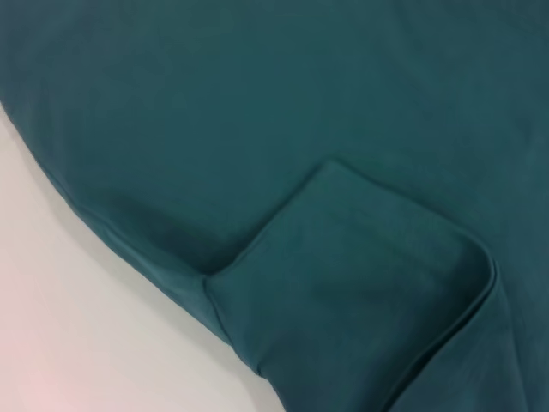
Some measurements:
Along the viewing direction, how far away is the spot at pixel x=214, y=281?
22.9 centimeters.
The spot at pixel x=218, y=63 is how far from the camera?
26.9 centimeters.
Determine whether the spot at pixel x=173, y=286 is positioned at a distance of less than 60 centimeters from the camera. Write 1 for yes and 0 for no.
1
